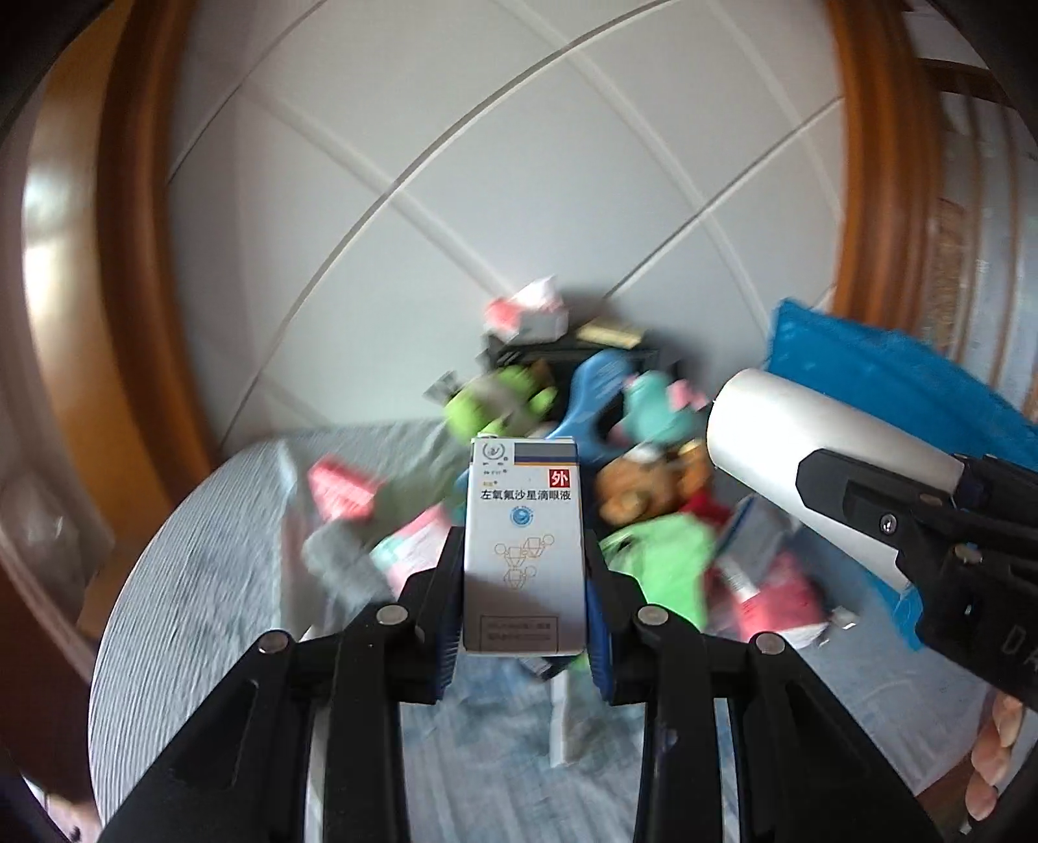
Is the white roll closer to the image's right edge than to its left edge?
yes
Which way, right or left, should you tell someone standing behind the camera and facing the same way to turn so the white roll is straight ahead?
right
